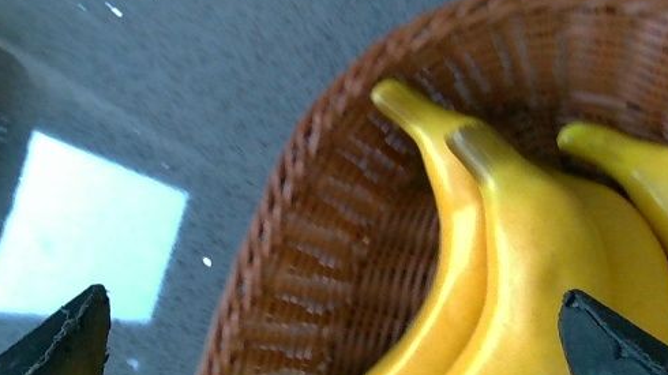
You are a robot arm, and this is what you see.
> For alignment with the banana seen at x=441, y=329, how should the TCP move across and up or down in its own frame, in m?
Right by 0.049 metres / down by 0.083 metres
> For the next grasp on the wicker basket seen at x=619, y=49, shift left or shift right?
Right
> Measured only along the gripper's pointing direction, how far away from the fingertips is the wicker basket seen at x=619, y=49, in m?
0.144 metres
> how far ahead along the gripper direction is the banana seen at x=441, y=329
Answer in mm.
76 millimetres
